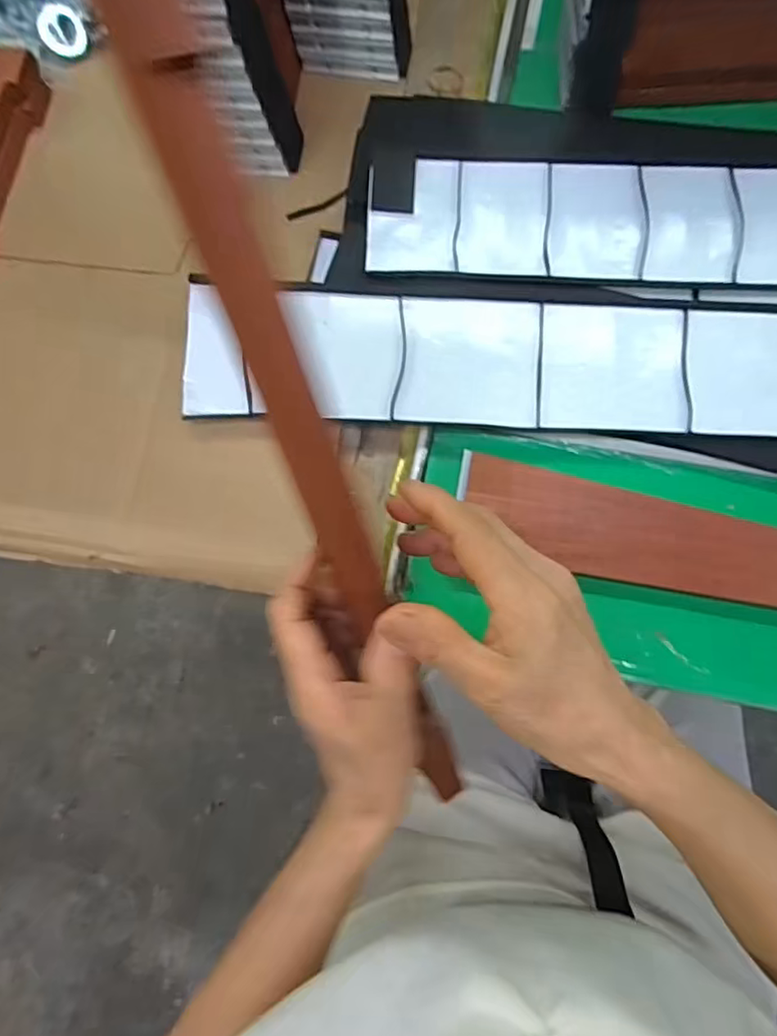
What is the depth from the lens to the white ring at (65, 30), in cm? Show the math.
Edge pixels: (59, 0), (59, 57)
Actual size parallel to the image plane ≈ 4.7 cm
Apparent size = 57 − 0 = 57 px
Focal length ≈ 590 px
Distance = focal length × actual size / apparent size = 590 × 4.7 / 57 = 48.6 cm
